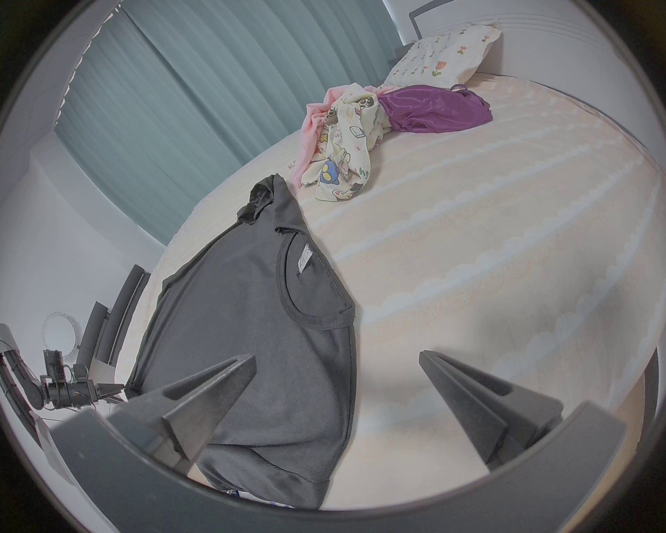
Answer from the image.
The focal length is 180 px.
point (257,330) rearward offset from point (395,382) - 8 centimetres.
point (267,229) distance from lens - 29 centimetres.
closer: point (255,115) or point (410,322) - Point (410,322).
